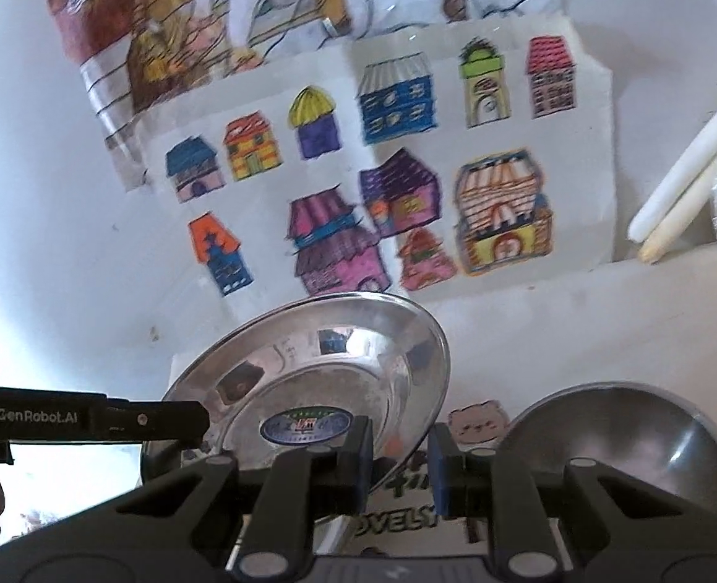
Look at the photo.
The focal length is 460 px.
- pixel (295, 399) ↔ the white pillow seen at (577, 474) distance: No white pillow in this image.
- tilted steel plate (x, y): (325, 374)
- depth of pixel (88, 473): 63.3 cm.
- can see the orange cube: 0.
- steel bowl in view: 1.
